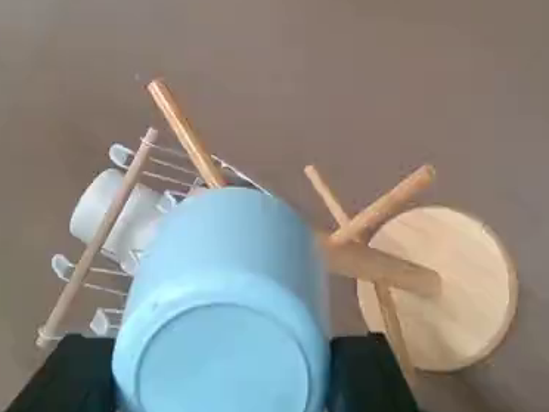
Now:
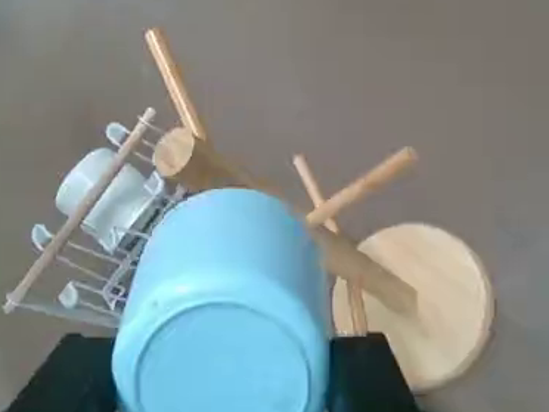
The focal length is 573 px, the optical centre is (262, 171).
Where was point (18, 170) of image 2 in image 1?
[22, 191]
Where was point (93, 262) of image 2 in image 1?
[113, 276]
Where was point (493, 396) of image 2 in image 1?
[526, 369]
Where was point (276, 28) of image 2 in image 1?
[262, 19]
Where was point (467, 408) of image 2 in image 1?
[502, 383]
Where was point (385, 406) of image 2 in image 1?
on the gripper
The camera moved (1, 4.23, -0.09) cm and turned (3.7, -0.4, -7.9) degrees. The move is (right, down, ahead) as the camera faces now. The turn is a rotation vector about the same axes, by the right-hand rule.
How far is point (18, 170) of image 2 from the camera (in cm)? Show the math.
Match in image 1: (22, 191)
Lens distortion: small
With the camera's turn undone = (22, 191) rotated by (-3.7, 0.4, 7.9) degrees = (23, 195)
Disparity in y = 195 - 170 = 25 px
Pixels from centre = 195 - 171 = 24 px
Depth = (focal length * move down - pixels from centre * move ahead) / disparity = (573 * 4.23 - 24 * (-0.09)) / 25 = (2423.79 - (-2.16)) / 25 = 2425.95 / 25 = 97.0 cm
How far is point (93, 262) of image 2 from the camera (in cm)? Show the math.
Match in image 1: (113, 276)
Lens distortion: small
With the camera's turn undone = (113, 276) rotated by (-3.7, 0.4, 7.9) degrees = (100, 293)
Disparity in y = 293 - 262 = 31 px
Pixels from centre = 293 - 171 = 122 px
Depth = (focal length * move down - pixels from centre * move ahead) / disparity = (573 * 4.23 - 122 * (-0.09)) / 31 = (2423.79 - (-10.98)) / 31 = 2434.77 / 31 = 78.5 cm
